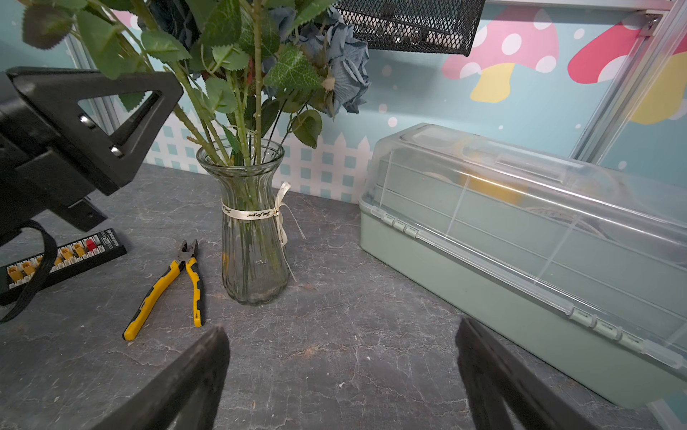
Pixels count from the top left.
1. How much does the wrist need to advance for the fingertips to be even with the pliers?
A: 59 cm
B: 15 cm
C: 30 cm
C
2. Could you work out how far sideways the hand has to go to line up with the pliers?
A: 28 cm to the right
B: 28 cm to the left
B
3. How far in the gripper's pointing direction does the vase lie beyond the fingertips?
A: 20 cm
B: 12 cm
A
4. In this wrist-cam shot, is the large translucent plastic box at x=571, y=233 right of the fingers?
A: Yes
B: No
A
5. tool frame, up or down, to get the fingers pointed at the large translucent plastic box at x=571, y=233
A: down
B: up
A
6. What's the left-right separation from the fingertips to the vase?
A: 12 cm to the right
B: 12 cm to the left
B
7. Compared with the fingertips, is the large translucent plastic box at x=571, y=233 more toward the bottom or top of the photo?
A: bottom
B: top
B
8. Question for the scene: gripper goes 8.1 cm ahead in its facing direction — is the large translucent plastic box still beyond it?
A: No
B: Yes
B
